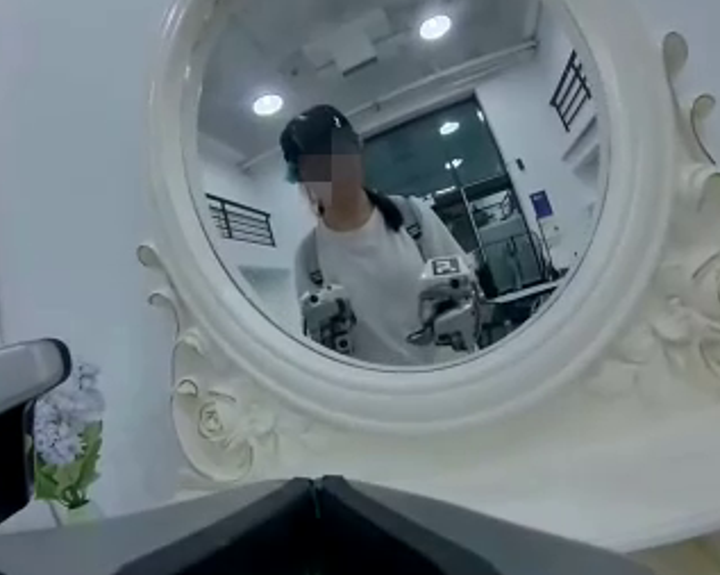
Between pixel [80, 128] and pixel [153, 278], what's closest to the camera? pixel [153, 278]
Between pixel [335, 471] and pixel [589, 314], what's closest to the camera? pixel [589, 314]
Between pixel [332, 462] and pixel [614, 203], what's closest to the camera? pixel [614, 203]
